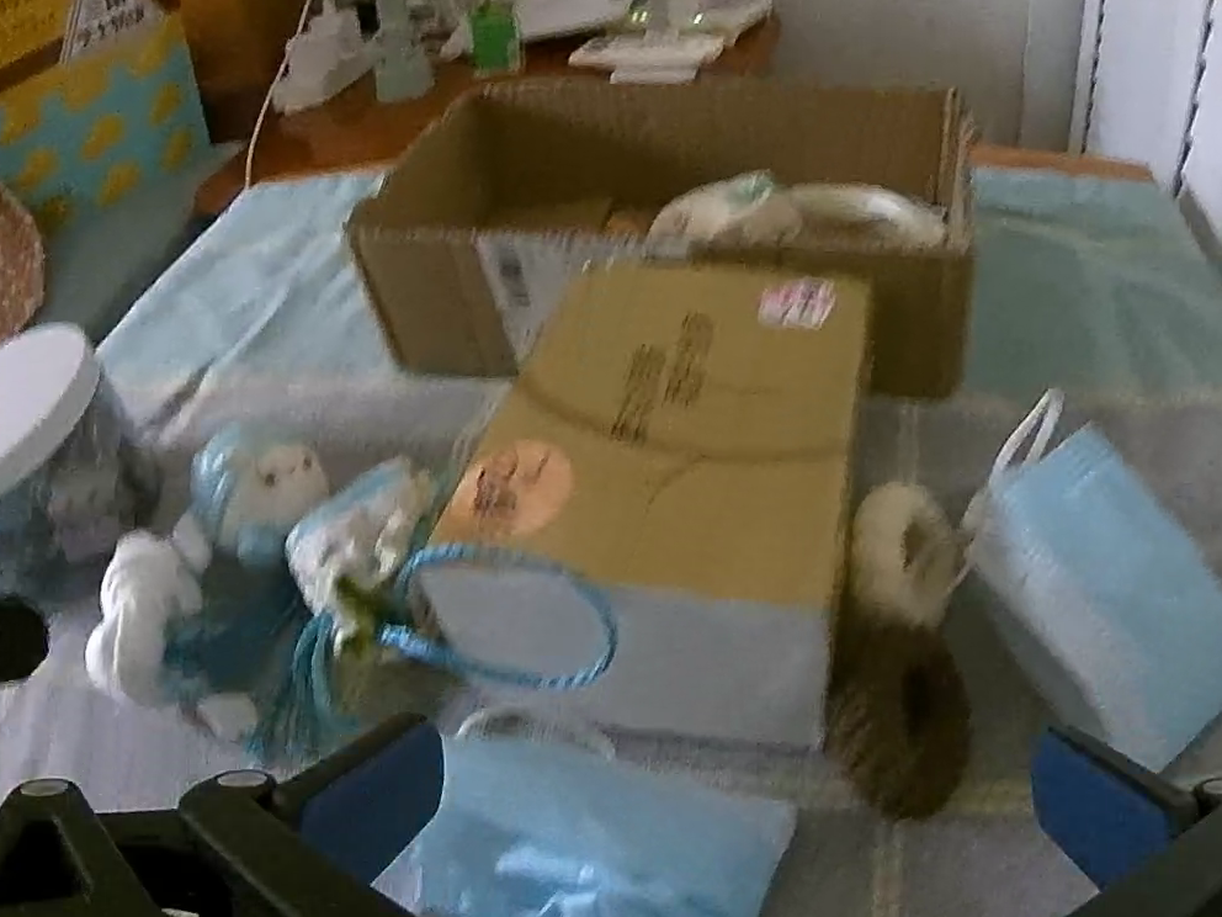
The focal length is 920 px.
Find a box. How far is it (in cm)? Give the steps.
Pixel: (665, 451)
Edge pixels: (465, 471), (845, 516)
Apparent span = sqrt((845 - 465)^2 + (516 - 471)^2) = 383 px
Physical span ≈ 9.3 cm
Distance from the camera = focal length * physical span / apparent span = 920 * 9.3 / 383 = 22.3 cm
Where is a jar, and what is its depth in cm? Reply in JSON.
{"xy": [30, 473], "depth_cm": 24.7}
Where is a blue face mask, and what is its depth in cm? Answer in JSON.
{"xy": [584, 857], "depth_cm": 17.8}
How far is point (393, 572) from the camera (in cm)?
21.6
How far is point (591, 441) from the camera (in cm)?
22.4
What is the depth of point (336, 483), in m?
0.313
